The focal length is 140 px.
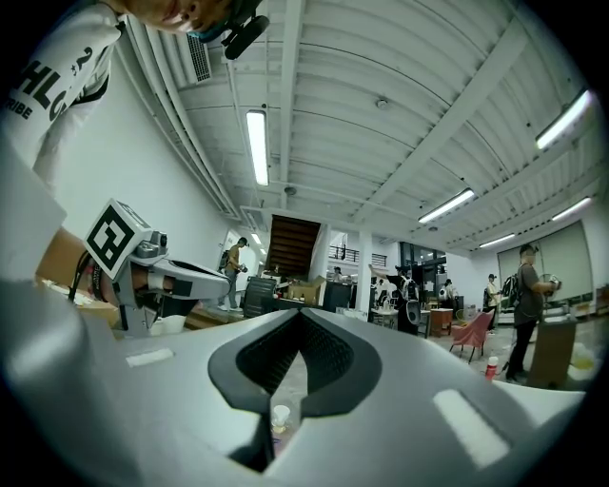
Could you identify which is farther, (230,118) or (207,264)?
(207,264)

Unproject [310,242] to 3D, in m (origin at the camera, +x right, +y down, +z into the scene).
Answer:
(0.179, 0.028, 3.823)

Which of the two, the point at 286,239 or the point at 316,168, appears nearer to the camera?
the point at 316,168

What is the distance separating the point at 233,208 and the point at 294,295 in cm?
219.4

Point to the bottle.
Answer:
(280, 422)

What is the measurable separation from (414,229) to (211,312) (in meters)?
5.032

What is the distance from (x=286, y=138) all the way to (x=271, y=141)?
14.99 inches

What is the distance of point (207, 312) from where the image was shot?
2245mm

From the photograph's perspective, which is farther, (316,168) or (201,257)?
(201,257)

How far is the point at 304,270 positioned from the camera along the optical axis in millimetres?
4091

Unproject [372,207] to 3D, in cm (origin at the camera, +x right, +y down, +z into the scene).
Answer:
(128.0, -62.1, 250.7)

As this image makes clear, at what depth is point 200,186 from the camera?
2.270m

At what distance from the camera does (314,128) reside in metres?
1.448

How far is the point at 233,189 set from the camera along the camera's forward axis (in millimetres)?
2852

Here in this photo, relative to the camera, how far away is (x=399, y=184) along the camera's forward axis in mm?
1774

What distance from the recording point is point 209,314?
2.213 m

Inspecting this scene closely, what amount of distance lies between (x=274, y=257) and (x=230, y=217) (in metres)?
1.617

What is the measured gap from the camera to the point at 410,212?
2619 mm
